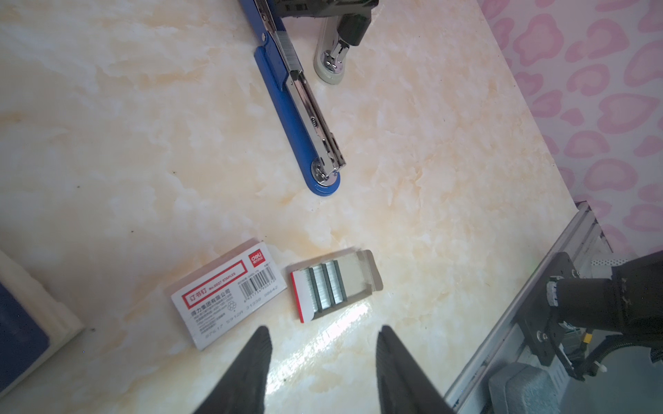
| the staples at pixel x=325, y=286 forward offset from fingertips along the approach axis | 9.3 centimetres |
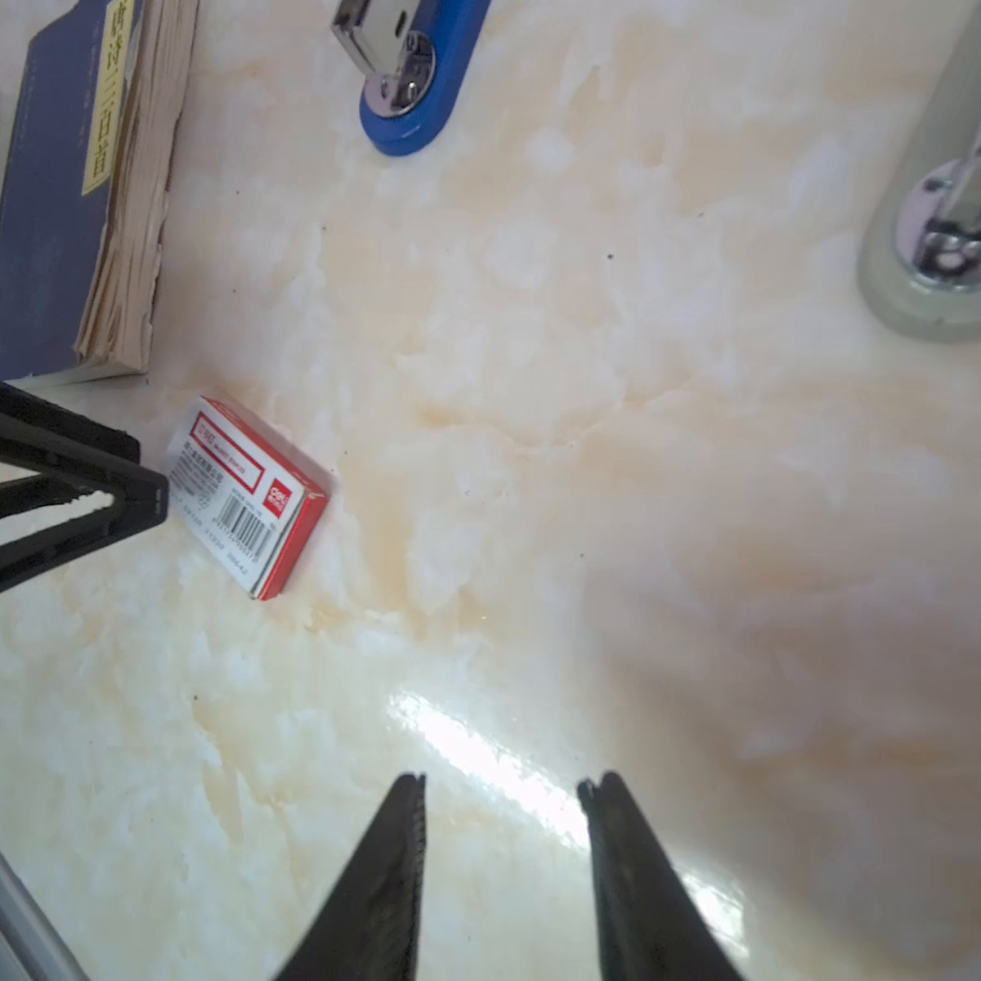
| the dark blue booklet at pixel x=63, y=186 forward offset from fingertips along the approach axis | 23.6 centimetres |
